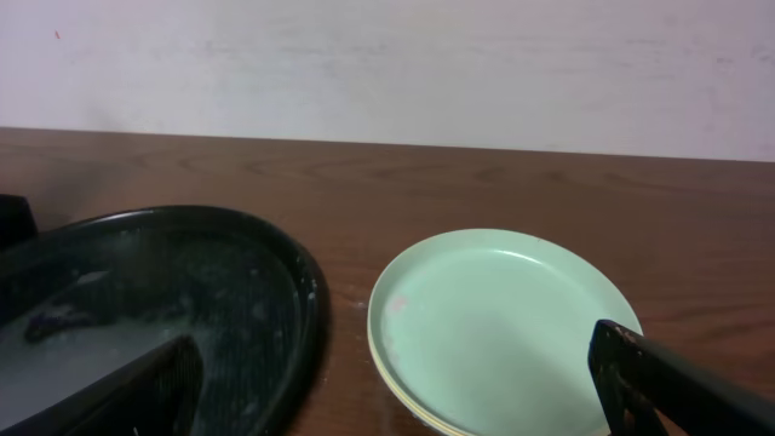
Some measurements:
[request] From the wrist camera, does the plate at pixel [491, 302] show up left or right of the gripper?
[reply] Easy: right.
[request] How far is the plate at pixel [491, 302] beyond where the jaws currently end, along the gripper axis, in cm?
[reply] Roughly 18.7cm.
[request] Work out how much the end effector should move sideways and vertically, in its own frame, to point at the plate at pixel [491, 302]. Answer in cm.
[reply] Move the gripper 8.5cm to the right and 12.2cm down.
